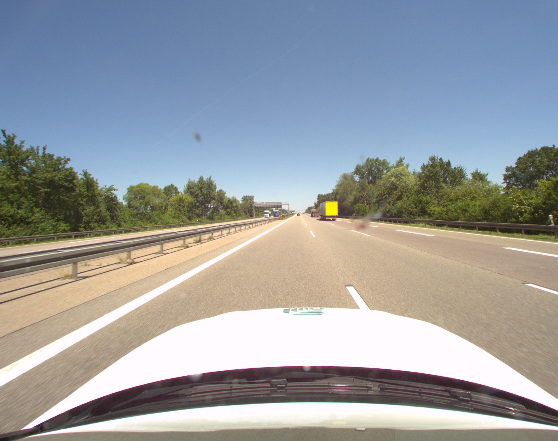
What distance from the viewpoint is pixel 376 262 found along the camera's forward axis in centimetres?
764

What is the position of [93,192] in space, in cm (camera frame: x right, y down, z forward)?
(-2454, -376, 3621)

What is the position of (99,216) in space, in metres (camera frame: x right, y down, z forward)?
(-24.47, -0.56, 37.29)

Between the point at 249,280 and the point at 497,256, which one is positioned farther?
the point at 497,256

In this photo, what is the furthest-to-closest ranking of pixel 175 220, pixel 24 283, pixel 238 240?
pixel 175 220 → pixel 238 240 → pixel 24 283

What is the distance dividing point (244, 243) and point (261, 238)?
290 centimetres

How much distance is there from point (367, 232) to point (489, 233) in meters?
8.02

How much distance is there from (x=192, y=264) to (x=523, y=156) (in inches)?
3860

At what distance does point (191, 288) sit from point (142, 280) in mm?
1748

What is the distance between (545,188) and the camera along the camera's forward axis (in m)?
15.5

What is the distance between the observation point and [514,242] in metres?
11.4

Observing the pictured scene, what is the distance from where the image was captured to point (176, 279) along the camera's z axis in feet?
21.0

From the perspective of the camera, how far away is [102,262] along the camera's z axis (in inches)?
354

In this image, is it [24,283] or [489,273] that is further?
[24,283]

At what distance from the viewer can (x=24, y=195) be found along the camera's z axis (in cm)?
2868

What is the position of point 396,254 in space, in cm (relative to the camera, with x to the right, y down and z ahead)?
(431, 122, 901)

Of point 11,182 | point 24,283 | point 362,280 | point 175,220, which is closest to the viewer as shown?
point 362,280

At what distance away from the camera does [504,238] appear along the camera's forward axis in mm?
12985

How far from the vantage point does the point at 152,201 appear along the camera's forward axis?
80236mm

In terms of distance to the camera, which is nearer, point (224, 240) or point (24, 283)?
point (24, 283)

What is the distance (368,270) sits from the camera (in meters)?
6.60

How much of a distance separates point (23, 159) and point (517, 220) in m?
43.2

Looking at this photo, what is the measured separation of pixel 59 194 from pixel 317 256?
115ft
